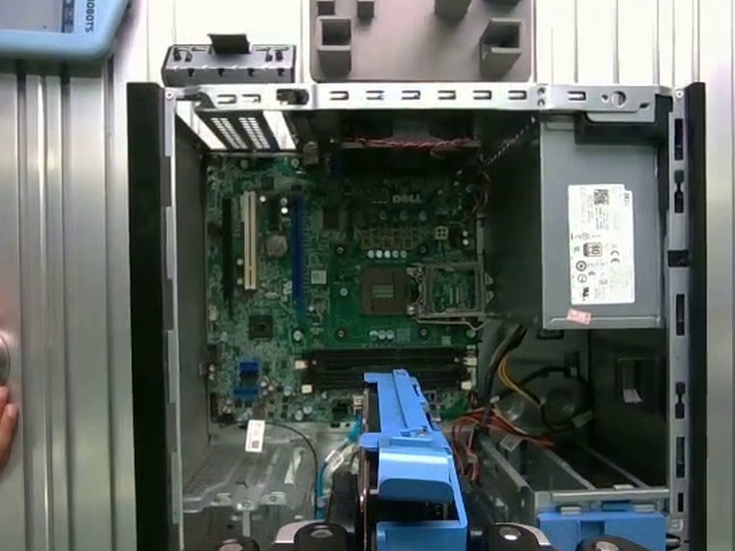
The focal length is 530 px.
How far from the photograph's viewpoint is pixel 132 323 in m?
0.320

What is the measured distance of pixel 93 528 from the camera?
485mm

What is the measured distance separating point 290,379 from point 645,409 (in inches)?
11.21

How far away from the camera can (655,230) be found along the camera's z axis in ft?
1.129

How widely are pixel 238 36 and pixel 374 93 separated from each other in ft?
0.354

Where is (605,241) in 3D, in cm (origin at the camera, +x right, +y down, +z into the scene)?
(15.5, -2.2, 34.4)

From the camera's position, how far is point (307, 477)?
409 millimetres

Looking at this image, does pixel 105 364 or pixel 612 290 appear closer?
pixel 612 290

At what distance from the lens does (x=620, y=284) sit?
34.4cm

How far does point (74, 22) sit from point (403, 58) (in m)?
0.289

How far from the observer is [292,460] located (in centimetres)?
42.8

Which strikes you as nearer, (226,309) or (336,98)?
(336,98)

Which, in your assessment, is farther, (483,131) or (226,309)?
(226,309)

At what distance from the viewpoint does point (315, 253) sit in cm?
48.1

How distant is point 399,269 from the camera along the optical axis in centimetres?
48.2

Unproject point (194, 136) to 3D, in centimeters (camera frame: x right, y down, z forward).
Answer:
(-13.8, -11.1, 42.6)

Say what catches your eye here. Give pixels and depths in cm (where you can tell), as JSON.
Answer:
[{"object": "power supply", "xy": [603, 238], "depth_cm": 34.4}, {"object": "grey drive cage", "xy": [570, 481]}]

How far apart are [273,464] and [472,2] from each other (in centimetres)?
44.7
